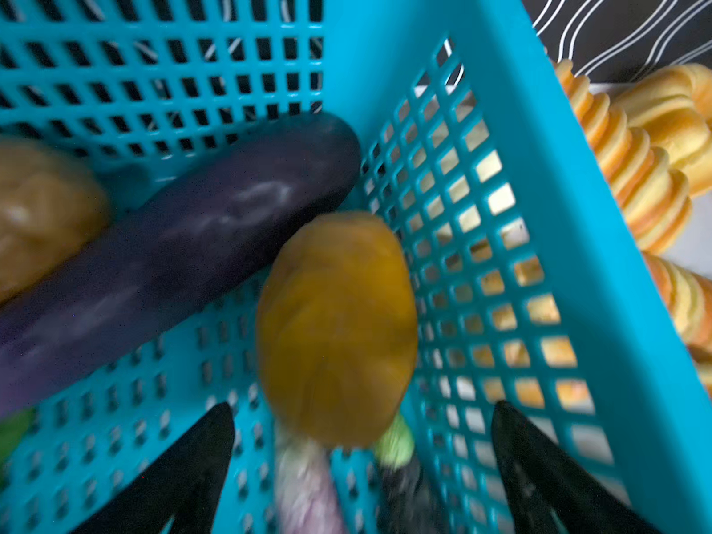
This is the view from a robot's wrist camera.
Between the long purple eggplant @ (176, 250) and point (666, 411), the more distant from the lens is the long purple eggplant @ (176, 250).
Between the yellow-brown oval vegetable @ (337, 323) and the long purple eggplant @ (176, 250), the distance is 63 mm.
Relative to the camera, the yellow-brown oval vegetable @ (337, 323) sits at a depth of 101 mm.
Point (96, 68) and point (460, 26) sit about 132 mm from each other.
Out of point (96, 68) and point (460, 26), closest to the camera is point (460, 26).
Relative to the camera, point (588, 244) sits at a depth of 70 mm.
